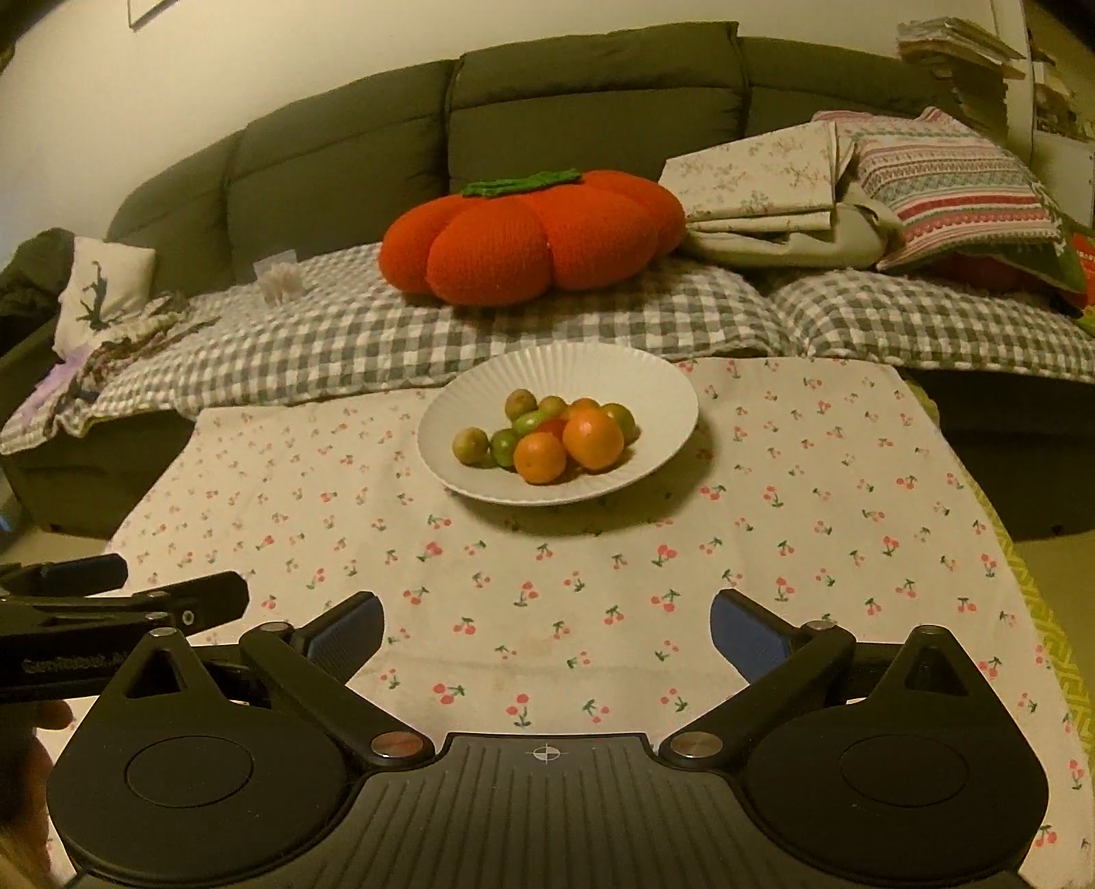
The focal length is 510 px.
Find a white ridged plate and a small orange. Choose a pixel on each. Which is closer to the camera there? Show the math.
White ridged plate: at (602, 371), depth: about 44.6 cm
Small orange: at (538, 455), depth: about 34.1 cm
Depths: 34.1 < 44.6
Closer to the camera: small orange
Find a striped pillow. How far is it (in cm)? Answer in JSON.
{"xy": [914, 174], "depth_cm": 45.4}
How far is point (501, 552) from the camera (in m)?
0.335
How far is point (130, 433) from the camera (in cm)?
62.7
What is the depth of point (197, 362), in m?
0.575
